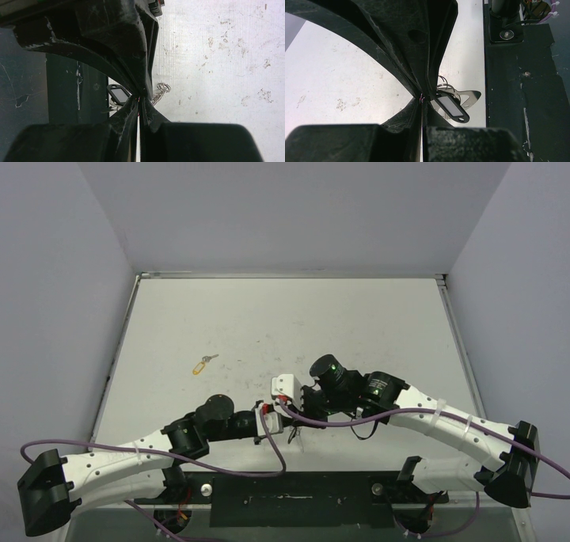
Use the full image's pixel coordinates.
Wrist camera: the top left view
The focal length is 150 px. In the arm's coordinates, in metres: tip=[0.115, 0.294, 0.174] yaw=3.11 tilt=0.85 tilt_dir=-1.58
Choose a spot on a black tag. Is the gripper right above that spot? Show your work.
Black tag: pixel (118, 93)
Where the gripper would land: (141, 87)
Offset right in the picture ~ -0.024 m
Offset up in the picture ~ 0.002 m
Picture right, in the arm's axes = (cos(yaw), sin(yaw)) = (cos(3.11), sin(3.11)) = (-1.000, 0.032)
Picture up, in the arm's axes = (-sin(yaw), cos(yaw)) = (-0.032, -1.000)
Move = offset right * picture right + offset up * picture up = -0.024 * (-1.000, 0.032) + 0.002 * (-0.032, -1.000) = (0.024, -0.003) m
Goal = tip + move = (0.115, 0.294) + (0.024, -0.003) = (0.139, 0.291) m
Length of the move = sqrt(0.024**2 + (-0.003)**2) = 0.024 m
Lined up (within 0.02 m)? 0.024 >= 0.02, so no
